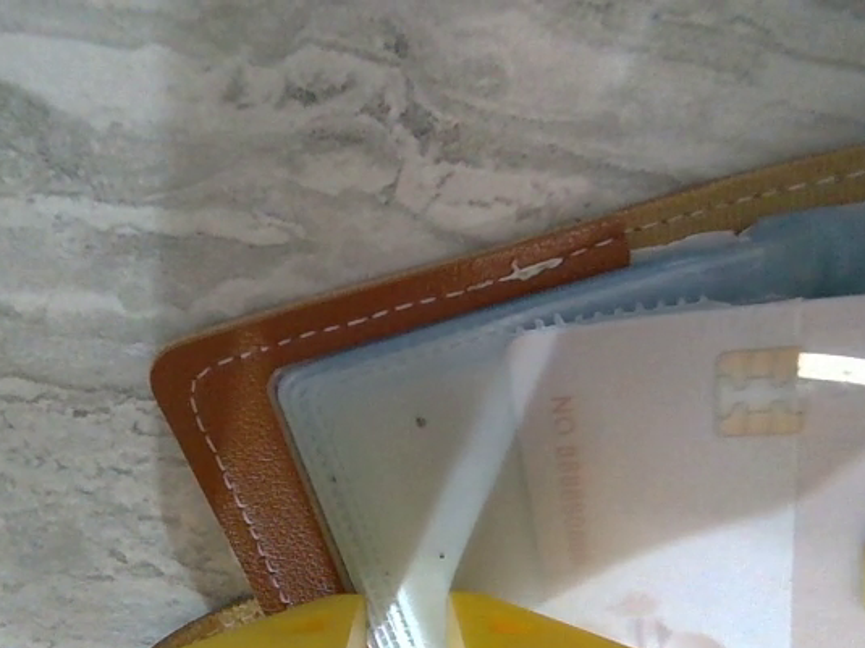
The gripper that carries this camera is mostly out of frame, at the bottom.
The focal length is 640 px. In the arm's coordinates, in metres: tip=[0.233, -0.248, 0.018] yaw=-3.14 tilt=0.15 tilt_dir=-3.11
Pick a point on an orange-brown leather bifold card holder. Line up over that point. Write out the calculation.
Orange-brown leather bifold card holder: pixel (214, 378)
Where the gripper would land: (404, 627)
Gap right in the picture ≈ -0.022 m
Gap up in the picture ≈ 0.040 m
Picture right, in the arm's axes = (cos(yaw), sin(yaw)) = (cos(-3.14), sin(-3.14)) = (-1.000, -0.002)
Picture up, in the arm's axes = (-sin(yaw), cos(yaw)) = (0.002, -1.000)
Move = gap right · picture right + gap up · picture up = -0.022 · (-1.000, -0.002) + 0.040 · (0.002, -1.000) = (0.022, -0.040) m
New position = tip + move = (0.233, -0.248) + (0.022, -0.040) = (0.255, -0.288) m
Distance to move = √(0.022² + (-0.040)²) = 0.046 m
Lined up already (within 0.02 m)? 0.046 ≥ 0.02, so no
